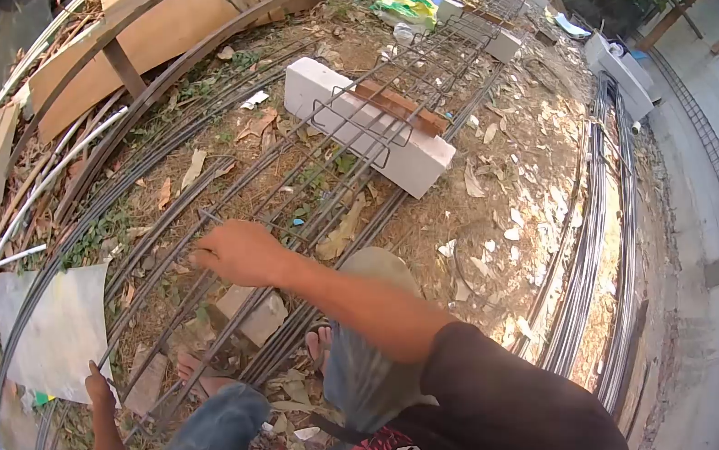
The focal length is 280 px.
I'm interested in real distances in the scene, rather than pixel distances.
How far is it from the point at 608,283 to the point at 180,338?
1869mm

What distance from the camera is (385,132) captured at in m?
0.76

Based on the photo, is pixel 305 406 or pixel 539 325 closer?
pixel 305 406

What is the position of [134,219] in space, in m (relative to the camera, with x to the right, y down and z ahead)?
(-0.694, -0.020, 0.667)

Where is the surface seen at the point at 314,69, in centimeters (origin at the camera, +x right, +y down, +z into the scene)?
(-14.6, -49.5, 79.4)

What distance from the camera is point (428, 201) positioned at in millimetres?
950

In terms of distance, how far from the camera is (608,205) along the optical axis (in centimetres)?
122.6

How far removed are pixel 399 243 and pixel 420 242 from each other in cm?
7.3

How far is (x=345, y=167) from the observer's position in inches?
35.83

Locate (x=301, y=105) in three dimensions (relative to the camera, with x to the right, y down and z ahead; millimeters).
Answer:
(-190, -388, 847)

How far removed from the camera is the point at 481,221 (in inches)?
38.70

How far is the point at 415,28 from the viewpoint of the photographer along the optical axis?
50.36 inches

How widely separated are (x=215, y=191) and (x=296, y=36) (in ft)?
2.82

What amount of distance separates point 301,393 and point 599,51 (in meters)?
4.10

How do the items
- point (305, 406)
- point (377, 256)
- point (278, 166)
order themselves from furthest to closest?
point (278, 166) > point (305, 406) > point (377, 256)

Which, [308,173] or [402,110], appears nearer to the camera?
[402,110]

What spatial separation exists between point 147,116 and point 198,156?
337 mm

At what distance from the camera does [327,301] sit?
12.72 inches

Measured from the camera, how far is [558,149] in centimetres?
129.5

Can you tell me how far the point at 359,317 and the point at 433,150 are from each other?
588mm

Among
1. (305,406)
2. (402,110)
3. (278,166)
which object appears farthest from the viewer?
(278,166)

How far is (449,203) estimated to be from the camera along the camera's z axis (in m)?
0.97

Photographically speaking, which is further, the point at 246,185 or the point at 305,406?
the point at 246,185
